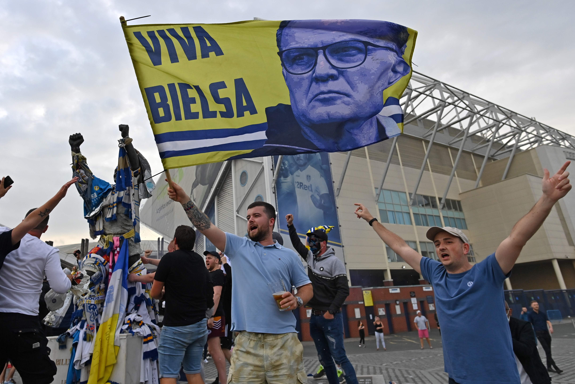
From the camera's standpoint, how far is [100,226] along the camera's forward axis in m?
4.82

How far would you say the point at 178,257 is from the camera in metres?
3.92

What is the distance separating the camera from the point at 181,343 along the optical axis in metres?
3.71

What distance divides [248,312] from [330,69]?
9.76ft

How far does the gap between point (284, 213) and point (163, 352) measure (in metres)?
17.6

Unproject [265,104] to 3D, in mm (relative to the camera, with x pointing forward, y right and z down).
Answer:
(3830, -228, -896)

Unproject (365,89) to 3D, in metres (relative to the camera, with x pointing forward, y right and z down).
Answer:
(4.39, 0.92, -1.20)

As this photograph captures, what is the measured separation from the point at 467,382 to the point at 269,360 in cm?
128

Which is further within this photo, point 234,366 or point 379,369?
point 379,369

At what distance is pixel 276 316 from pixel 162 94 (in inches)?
85.1

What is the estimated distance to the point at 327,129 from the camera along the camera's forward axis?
4.06 metres

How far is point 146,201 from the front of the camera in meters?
54.2

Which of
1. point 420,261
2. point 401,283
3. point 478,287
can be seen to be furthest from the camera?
point 401,283

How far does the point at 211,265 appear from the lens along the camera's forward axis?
5.72 metres

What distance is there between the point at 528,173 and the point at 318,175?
22.0 meters

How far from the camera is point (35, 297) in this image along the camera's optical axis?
3.12 metres

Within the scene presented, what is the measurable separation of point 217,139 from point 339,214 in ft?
71.1

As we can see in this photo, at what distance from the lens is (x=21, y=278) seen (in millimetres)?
3033

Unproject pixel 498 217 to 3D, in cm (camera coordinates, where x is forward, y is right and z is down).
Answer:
(3322, 1871, 226)

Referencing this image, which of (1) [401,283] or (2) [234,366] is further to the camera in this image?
(1) [401,283]

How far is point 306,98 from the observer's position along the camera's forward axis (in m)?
4.11

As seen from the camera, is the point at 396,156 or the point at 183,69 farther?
the point at 396,156

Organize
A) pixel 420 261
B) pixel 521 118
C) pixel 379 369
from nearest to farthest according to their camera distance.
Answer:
pixel 420 261, pixel 379 369, pixel 521 118
